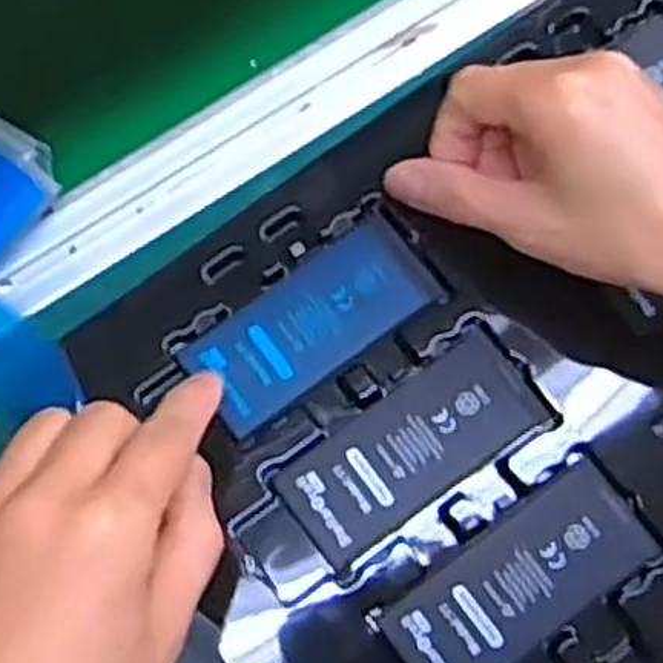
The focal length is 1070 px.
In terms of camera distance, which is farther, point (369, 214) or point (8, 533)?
point (369, 214)

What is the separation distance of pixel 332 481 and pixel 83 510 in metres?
0.138

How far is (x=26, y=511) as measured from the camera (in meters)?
0.284

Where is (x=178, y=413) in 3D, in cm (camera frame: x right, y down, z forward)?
(-4.6, 2.5, 32.3)

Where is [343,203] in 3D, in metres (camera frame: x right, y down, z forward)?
(0.004, -0.051, 0.429)

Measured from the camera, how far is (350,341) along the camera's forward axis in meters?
0.416

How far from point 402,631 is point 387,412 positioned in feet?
0.265

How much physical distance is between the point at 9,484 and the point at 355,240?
18.5 cm

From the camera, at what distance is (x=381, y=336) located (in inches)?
16.43

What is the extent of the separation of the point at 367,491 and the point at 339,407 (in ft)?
0.110

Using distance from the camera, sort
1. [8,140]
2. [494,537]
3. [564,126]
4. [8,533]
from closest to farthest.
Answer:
[8,533] < [564,126] < [494,537] < [8,140]

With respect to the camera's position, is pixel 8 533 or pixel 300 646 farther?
pixel 300 646

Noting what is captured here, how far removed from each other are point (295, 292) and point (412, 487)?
0.089m

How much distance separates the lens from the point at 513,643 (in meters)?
0.388

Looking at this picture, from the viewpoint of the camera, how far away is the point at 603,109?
1.173 feet

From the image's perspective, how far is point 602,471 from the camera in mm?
406

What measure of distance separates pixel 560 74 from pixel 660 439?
5.56 inches

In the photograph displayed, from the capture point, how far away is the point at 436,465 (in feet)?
1.335

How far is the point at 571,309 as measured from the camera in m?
0.436

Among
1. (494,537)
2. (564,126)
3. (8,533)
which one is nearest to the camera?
(8,533)

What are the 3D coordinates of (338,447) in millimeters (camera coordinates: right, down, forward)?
(2, 44, 406)

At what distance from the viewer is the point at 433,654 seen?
386 millimetres
